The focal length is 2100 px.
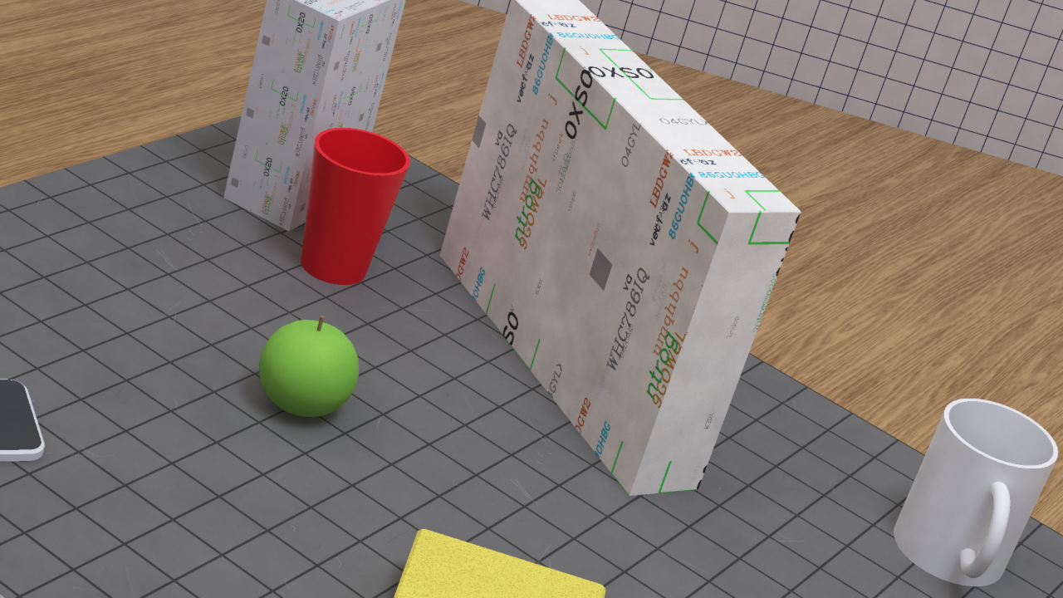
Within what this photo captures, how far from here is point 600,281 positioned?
136.4 centimetres

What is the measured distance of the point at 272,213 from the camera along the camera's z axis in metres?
1.523

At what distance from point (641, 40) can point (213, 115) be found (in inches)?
38.12

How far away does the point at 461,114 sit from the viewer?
3406 mm

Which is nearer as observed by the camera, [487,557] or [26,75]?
[487,557]

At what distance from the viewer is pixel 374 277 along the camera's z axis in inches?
58.96

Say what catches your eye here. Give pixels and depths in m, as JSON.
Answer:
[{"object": "cup", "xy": [350, 202], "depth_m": 1.435}, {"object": "mug", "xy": [974, 492], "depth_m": 1.324}]

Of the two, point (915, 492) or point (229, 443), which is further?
point (915, 492)

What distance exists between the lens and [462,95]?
3.470 m

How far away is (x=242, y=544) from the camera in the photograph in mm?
1195

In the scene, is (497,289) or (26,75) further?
(26,75)

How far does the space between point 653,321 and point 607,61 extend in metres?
0.190

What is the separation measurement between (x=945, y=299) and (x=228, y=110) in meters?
1.149

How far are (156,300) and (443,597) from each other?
0.356 metres

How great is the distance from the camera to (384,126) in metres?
3.290

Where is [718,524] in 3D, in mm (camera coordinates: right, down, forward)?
(120, 144, 1342)

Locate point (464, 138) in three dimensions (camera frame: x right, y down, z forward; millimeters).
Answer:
(-106, -255, 3331)

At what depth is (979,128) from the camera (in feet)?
12.611
